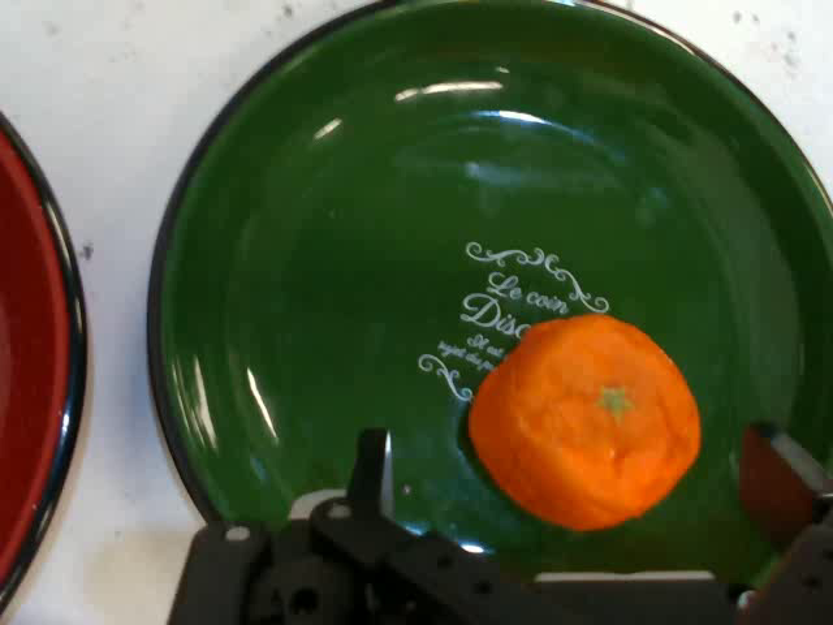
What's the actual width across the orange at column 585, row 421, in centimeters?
Roughly 6.4 centimeters.
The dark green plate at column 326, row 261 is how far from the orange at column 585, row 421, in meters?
About 0.103 meters, straight-line.
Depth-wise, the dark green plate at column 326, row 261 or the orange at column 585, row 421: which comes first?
The orange is nearer.
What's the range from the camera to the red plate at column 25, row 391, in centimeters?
The camera is 23.3 centimeters from the red plate at column 25, row 391.
